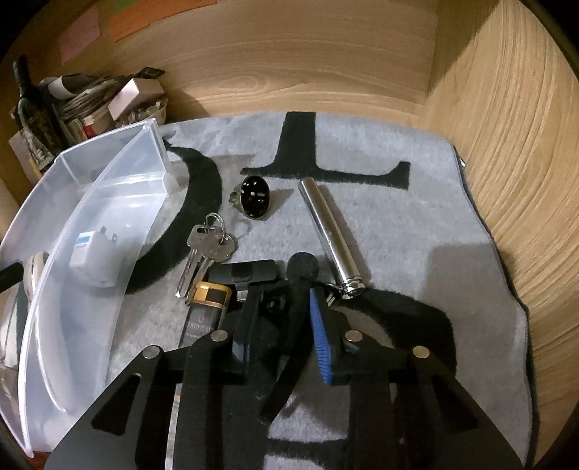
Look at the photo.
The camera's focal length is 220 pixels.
Which is nearer to the camera, would you say: the spot at pixel (208,199) or the spot at pixel (237,258)?
The spot at pixel (237,258)
Please report the distance between the lens and the spot at pixel (400,204).
17.4 cm
Find the distance between the spot at pixel (156,77) and the camera.
25.2 cm
What distance separates the spot at pixel (307,63) from the camera?
24.5 cm
